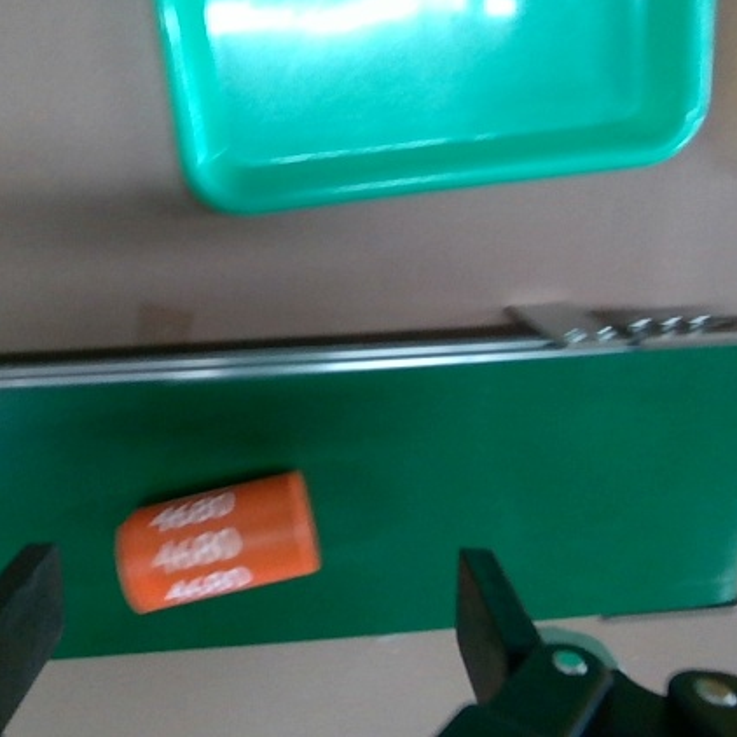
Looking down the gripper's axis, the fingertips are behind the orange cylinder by 12.9 cm.
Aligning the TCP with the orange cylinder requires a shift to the left.
